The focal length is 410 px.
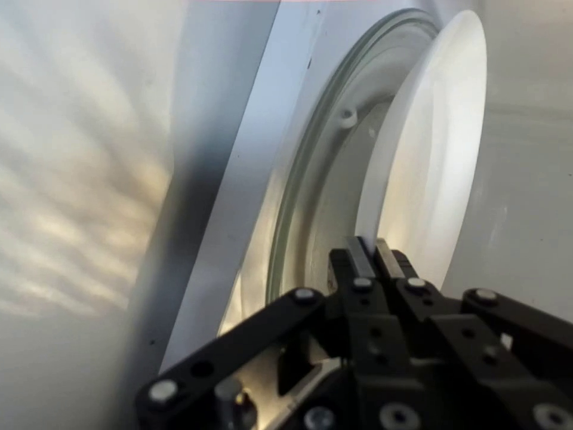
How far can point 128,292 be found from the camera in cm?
18.7

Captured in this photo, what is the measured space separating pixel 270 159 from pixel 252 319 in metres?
0.095

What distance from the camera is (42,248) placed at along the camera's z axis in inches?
5.91

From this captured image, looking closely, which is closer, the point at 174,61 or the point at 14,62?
the point at 14,62

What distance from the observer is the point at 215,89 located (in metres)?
0.198

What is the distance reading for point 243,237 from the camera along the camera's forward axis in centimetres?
18.7

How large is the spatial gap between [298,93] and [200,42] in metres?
0.050

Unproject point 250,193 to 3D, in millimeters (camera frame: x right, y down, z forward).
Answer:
(-17, -10, 189)

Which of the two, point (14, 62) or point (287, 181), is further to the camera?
point (287, 181)

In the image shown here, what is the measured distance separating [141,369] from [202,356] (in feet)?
0.431

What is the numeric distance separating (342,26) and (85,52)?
11.5cm

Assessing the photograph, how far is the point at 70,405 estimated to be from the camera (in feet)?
0.582

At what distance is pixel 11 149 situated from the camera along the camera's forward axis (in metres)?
0.134

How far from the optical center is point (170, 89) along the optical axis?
0.177 metres

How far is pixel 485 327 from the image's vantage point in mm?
98

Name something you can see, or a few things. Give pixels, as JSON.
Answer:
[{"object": "glass turntable", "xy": [333, 203]}, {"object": "white plate", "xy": [428, 149]}]

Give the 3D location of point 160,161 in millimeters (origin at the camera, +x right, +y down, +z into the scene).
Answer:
(-56, -24, 183)

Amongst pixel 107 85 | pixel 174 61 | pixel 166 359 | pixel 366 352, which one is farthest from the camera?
pixel 166 359
